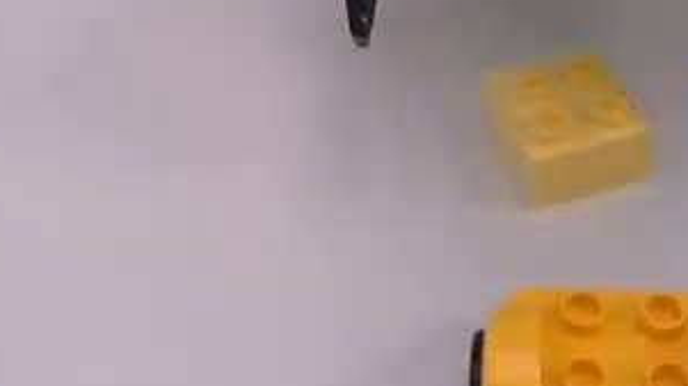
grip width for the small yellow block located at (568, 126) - 4 cm
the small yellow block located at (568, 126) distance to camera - 23 cm
